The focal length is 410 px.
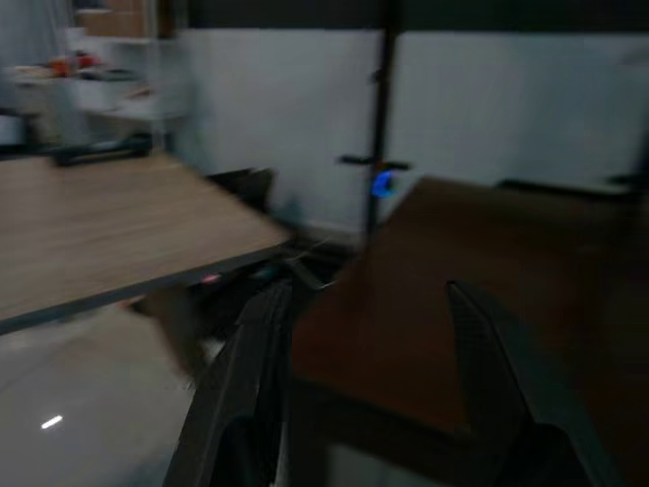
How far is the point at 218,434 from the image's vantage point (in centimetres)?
6.5

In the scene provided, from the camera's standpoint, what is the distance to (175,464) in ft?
0.206

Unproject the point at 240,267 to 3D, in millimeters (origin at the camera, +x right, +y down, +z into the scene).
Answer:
(-95, 29, 481)

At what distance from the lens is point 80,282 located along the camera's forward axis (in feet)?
1.371

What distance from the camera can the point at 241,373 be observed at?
7.4 cm

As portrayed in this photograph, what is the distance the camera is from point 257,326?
0.282 feet

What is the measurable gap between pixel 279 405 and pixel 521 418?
45mm

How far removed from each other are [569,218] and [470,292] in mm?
847

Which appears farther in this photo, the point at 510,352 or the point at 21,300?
the point at 21,300

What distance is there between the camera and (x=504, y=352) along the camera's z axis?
3.05 inches

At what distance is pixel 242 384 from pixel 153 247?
1.522 ft

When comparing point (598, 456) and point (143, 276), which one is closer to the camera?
point (598, 456)

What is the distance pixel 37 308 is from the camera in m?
0.374

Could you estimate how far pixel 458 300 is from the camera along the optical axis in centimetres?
10.2

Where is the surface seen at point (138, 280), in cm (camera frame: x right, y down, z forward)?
(-19.0, 3.9, 42.7)

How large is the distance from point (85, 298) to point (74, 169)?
47.4 centimetres

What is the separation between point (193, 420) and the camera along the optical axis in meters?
0.068

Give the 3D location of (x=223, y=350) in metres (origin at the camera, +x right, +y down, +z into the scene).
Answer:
(-0.020, 0.021, 0.082)
